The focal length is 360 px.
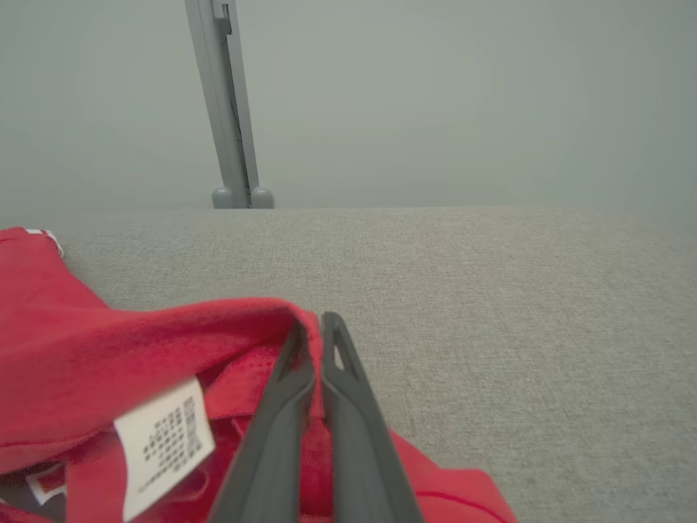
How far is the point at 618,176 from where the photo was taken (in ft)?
2.178

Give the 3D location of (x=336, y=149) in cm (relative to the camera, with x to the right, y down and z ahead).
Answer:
(-2.2, -18.5, 61.4)

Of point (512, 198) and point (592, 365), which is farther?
point (512, 198)

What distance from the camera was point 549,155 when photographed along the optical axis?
0.635 m

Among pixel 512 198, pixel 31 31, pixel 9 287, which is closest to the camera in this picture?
pixel 9 287

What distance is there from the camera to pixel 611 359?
20.2 centimetres

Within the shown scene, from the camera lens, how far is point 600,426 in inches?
6.61

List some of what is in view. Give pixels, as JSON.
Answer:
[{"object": "label", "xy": [163, 439]}, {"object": "cloth", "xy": [65, 362]}]

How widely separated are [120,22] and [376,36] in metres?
0.359

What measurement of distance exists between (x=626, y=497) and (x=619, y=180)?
67.3cm

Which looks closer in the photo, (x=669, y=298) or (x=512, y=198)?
(x=669, y=298)

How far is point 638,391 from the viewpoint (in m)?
0.186

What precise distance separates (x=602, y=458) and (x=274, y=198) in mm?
598

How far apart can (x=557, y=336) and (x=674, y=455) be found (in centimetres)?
7.3

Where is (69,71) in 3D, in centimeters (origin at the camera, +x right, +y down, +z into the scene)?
(-42.4, -29.1, 51.5)

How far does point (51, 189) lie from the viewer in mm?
621

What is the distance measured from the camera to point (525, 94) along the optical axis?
1.893ft

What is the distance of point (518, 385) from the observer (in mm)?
183
